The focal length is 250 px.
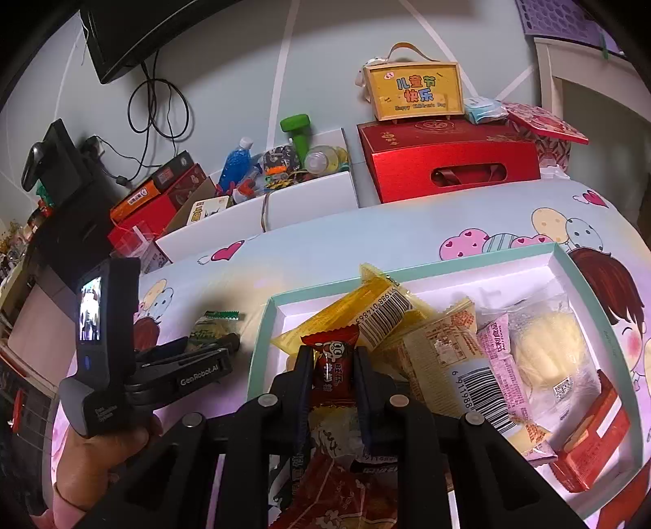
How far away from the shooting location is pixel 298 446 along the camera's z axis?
0.065m

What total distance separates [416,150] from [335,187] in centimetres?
14.6

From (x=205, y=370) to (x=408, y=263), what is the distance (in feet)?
0.681

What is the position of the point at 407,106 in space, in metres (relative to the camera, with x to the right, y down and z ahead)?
(0.163, -0.380, 0.407)

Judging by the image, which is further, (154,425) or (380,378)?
(154,425)

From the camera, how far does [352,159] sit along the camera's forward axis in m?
0.586

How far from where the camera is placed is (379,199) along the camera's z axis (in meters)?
0.401

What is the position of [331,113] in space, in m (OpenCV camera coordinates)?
(0.005, -0.428, 0.510)

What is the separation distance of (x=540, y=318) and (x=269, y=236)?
337 mm

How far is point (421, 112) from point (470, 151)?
179 millimetres

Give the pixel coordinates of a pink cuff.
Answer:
[61,507]

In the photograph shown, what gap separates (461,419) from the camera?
67 millimetres

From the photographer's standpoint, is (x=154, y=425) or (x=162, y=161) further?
(x=162, y=161)

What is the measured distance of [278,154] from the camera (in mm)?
529

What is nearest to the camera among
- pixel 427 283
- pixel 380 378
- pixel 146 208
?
pixel 380 378

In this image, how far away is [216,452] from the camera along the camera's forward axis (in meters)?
0.063

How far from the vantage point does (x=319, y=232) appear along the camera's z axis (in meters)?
0.323

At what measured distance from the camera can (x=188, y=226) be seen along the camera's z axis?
1.307 ft
